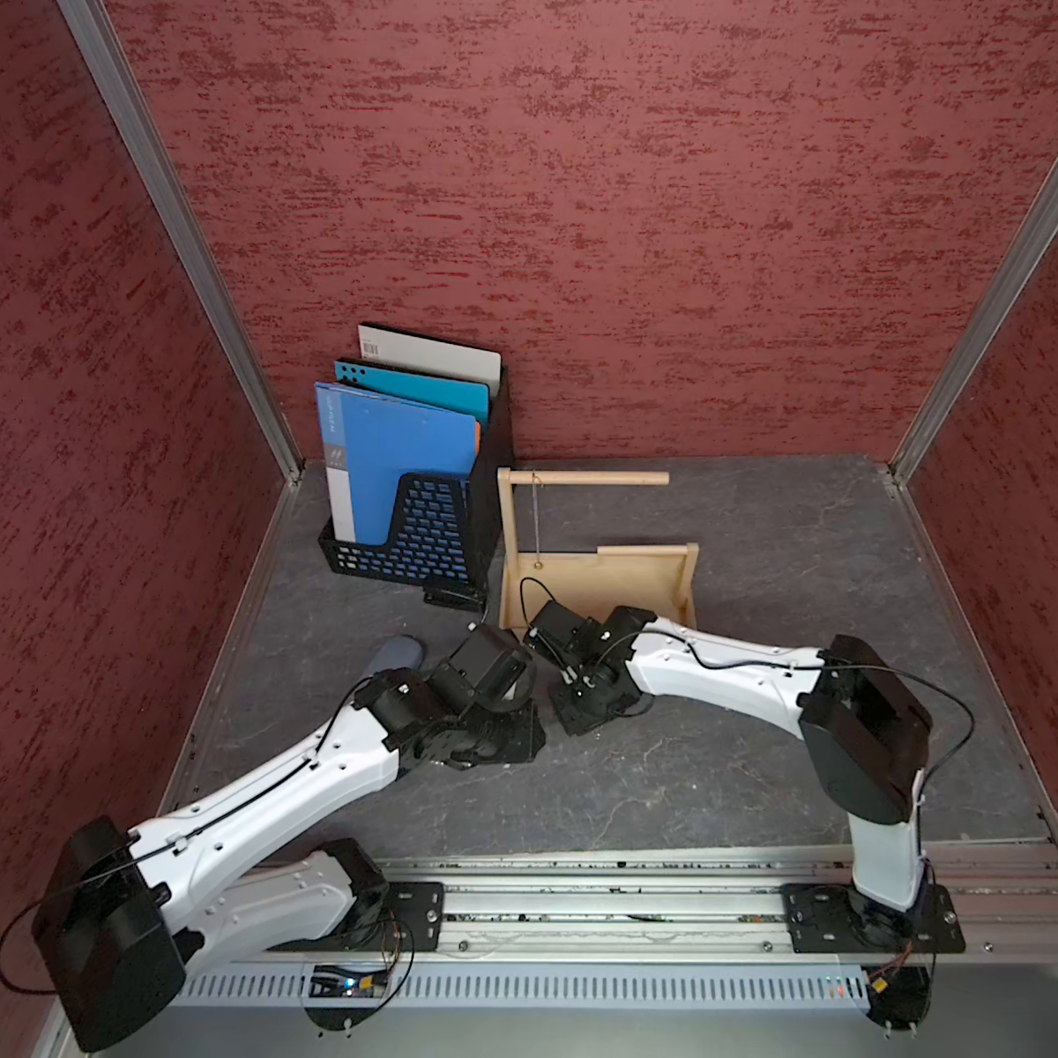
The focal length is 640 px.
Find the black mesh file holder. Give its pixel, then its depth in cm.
(449, 537), 94.2 cm
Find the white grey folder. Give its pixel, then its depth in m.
(405, 351), 0.998 m
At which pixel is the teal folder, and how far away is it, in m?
(425, 390), 0.919 m
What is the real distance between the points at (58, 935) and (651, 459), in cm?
104.4
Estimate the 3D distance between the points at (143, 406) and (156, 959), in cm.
67.9
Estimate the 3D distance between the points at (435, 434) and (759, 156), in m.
0.563
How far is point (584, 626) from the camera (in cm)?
70.8
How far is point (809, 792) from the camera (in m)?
0.854
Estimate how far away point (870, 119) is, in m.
0.801
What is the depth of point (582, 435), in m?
1.222
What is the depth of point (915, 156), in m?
0.835
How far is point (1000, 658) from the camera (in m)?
0.998
